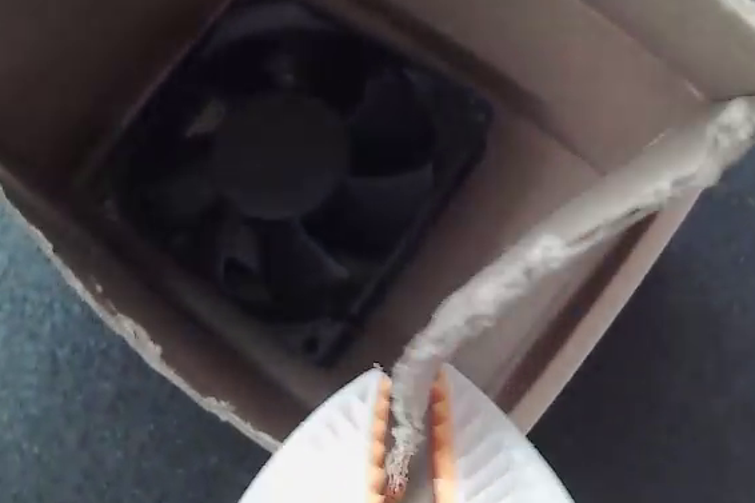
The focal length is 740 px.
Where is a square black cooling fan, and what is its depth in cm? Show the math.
Pixel: (292, 159)
Edge pixels: (207, 279), (374, 40)
Span in the image = √((374 - 207)² + (279 - 40)²) = 292 px
Real span ≈ 9.1 cm
Depth = focal length × real span / span in the image = 740 × 9.1 / 292 = 23.1 cm
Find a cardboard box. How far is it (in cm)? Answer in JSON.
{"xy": [600, 147], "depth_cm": 22.6}
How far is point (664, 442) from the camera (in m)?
0.225
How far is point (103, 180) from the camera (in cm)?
23.3
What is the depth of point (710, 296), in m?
0.235
